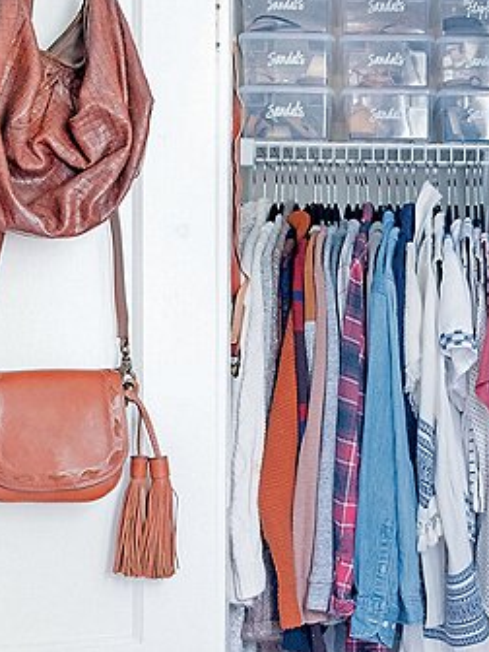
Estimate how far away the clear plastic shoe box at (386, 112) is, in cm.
229.1
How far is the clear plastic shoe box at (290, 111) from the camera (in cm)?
228.3
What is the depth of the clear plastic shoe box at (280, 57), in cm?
228.3
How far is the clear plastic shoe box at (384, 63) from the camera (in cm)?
228.9
